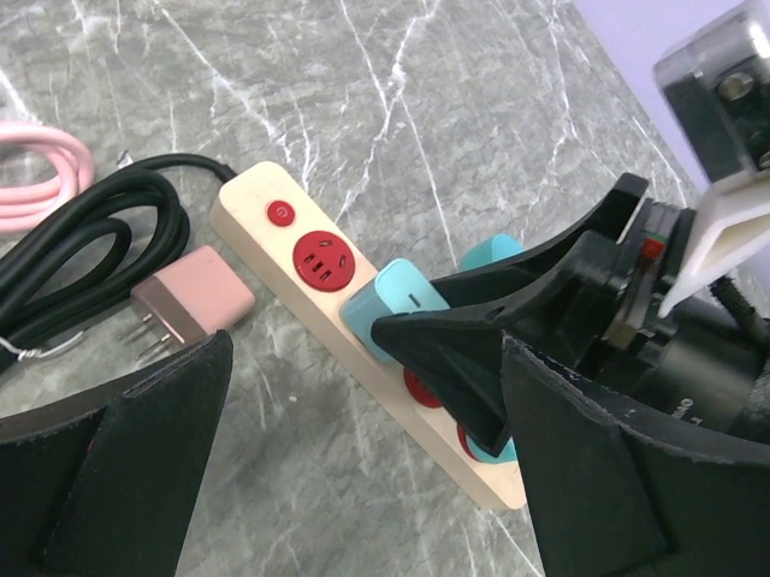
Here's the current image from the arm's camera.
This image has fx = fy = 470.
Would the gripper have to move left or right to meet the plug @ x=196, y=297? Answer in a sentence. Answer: Horizontally, the plug @ x=196, y=297 is offset from the gripper to the left.
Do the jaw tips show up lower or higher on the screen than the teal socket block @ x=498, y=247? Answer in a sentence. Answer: The jaw tips are lower in the shot.
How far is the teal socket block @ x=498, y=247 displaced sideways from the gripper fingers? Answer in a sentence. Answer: The sideways correction needed to align the end effector with the teal socket block @ x=498, y=247 is 0.075 meters right.
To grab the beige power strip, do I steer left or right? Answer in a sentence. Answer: The beige power strip is positioned to the gripper's left.
